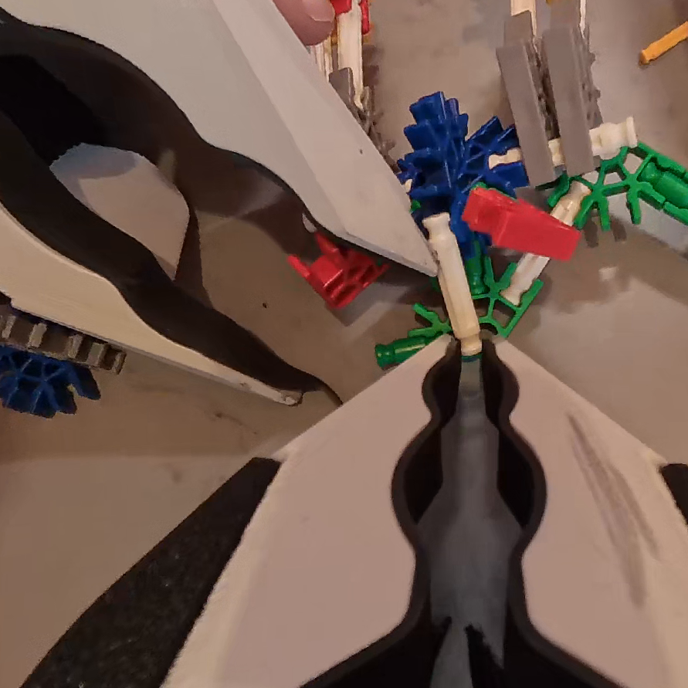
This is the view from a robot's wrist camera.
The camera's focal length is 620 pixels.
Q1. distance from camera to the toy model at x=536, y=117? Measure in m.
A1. 0.140m.

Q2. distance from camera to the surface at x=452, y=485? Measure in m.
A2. 0.149m.

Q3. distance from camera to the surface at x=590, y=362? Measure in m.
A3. 0.148m.

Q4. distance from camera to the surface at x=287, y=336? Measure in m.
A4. 0.176m.

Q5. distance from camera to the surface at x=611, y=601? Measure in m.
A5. 0.066m.

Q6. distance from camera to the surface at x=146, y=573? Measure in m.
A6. 0.081m.

